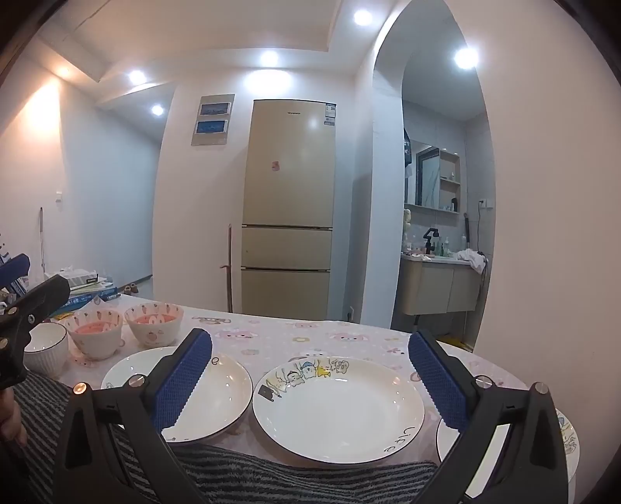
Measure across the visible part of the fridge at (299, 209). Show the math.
Actual size ~ 51.7 cm
Edge pixels: (243, 207), (332, 211)
Size in pixels = sqrt((332 - 243)**2 + (211 - 207)**2) = 89 px
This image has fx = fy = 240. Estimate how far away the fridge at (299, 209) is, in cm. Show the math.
Depth = focal length * actual size / size in pixels = 240 * 51.7 / 89 = 139.4 cm
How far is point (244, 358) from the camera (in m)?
0.38
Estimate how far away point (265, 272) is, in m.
1.36
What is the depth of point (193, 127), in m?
1.65
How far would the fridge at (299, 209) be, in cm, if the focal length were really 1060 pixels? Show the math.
Depth = focal length * actual size / size in pixels = 1060 * 51.7 / 89 = 615.8 cm
